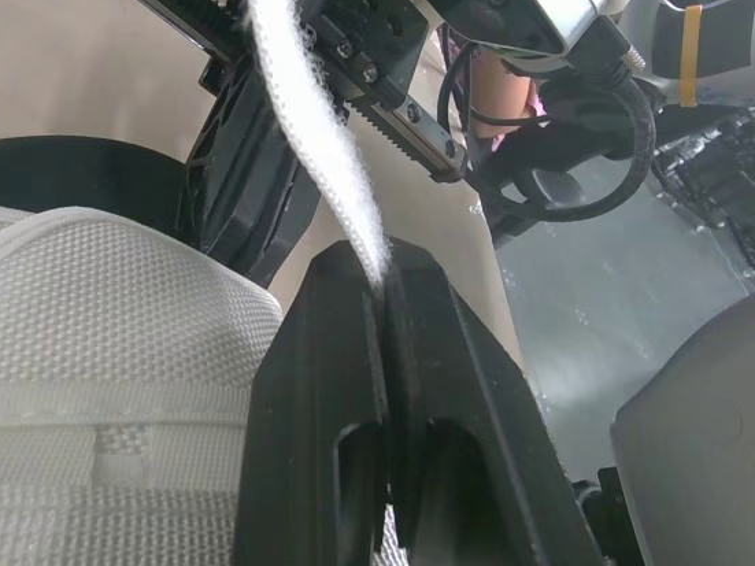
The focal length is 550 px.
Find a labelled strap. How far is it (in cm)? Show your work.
Position in the image: (695, 11)
Opposite edges: (687, 106), (693, 6)
Size in the image = √((693 - 687)² + (106 - 6)²) = 100 px
Physical size ≈ 5.1 cm
Distance = focal length · physical size / size in the image = 550 · 5.1 / 100 = 28.1 cm
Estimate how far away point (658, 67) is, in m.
0.29
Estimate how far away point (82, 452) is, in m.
0.07
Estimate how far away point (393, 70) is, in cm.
13.5
